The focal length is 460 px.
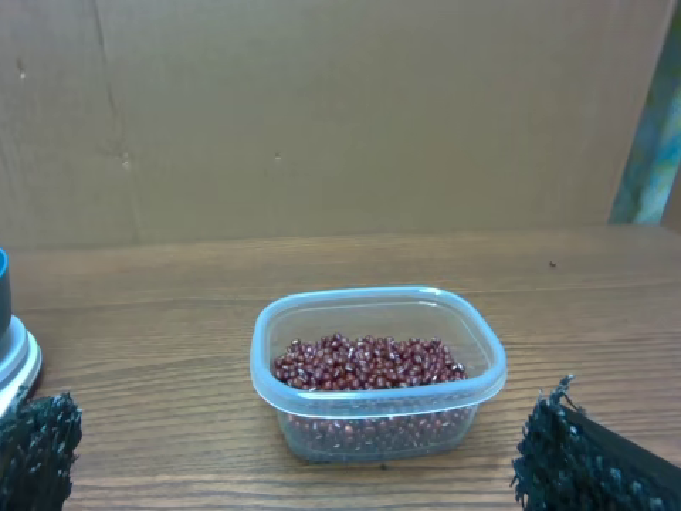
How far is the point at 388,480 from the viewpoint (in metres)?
0.290

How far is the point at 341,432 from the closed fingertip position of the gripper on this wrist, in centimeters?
19.5

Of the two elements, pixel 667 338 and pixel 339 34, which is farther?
pixel 339 34

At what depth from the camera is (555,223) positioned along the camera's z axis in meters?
0.674

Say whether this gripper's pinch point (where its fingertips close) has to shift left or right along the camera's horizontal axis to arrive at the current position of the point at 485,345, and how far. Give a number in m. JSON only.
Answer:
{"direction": "right", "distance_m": 0.101}

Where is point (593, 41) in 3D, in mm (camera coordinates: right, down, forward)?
(302, -256, 572)

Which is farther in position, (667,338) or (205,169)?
(205,169)

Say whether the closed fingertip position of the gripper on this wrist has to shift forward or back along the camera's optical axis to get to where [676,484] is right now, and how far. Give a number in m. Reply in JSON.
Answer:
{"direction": "back", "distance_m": 0.030}

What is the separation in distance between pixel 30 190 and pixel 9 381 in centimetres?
33.0

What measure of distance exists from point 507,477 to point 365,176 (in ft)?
1.316

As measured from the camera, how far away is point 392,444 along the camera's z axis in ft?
0.950

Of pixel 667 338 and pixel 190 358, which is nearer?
pixel 190 358

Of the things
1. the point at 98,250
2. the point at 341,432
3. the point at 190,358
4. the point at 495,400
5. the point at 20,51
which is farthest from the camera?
the point at 98,250

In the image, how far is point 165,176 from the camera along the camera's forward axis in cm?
57.4

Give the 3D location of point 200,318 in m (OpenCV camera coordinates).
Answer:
(-0.139, 0.063, 0.448)

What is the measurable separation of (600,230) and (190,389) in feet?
1.886

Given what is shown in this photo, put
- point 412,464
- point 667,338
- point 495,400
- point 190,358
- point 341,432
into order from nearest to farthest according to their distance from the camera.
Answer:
point 341,432, point 412,464, point 495,400, point 190,358, point 667,338

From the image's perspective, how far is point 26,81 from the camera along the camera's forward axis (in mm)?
506

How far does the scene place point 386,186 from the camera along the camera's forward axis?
617 millimetres

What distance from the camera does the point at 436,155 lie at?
60.7 centimetres

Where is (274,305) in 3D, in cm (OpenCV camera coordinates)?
(-4.9, 3.7, 33.4)

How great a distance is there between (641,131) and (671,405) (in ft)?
1.365

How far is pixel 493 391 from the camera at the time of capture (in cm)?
27.0

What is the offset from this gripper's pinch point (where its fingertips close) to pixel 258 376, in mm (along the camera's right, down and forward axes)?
(-41, 37, 175)

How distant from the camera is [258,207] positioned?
0.607m

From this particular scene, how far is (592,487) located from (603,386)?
13.45 inches

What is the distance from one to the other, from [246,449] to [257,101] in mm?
400
